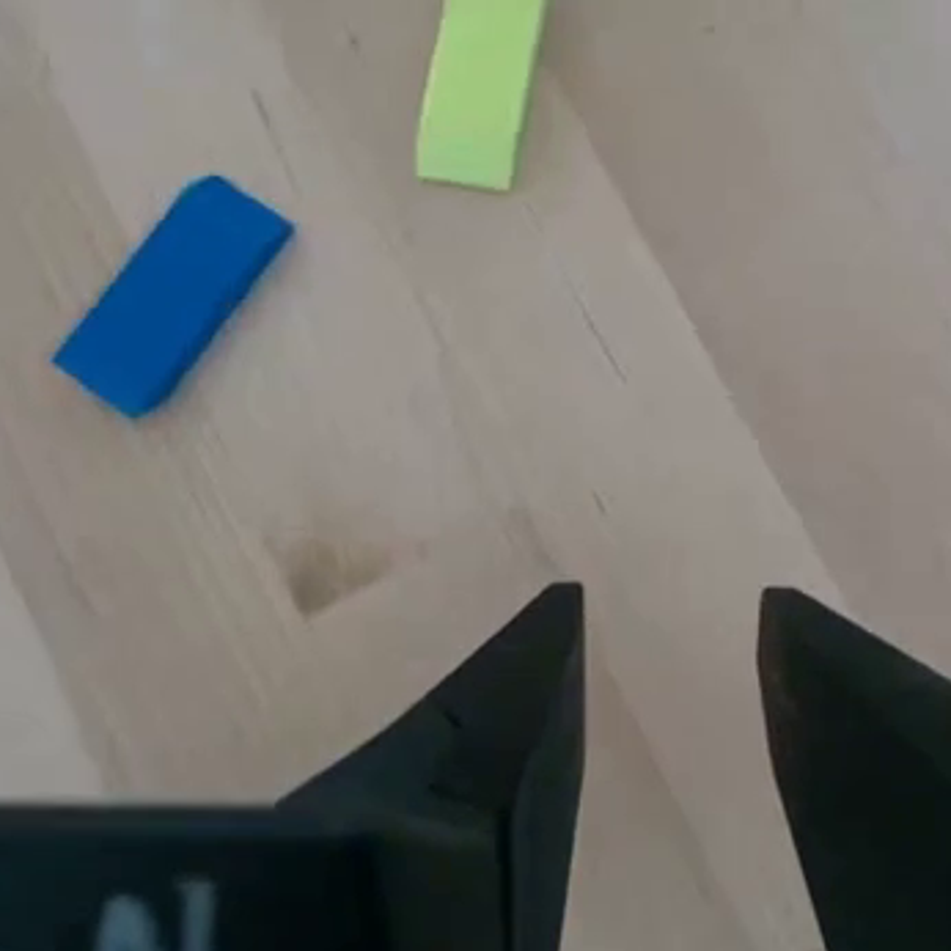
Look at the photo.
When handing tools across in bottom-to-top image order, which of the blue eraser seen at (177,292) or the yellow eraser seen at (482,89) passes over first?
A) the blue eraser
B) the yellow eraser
A) the blue eraser
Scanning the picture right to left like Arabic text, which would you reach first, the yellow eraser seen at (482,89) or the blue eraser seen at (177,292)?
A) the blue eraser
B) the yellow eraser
B) the yellow eraser
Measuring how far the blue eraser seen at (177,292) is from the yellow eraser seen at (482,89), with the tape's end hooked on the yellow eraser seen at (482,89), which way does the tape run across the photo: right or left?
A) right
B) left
B) left
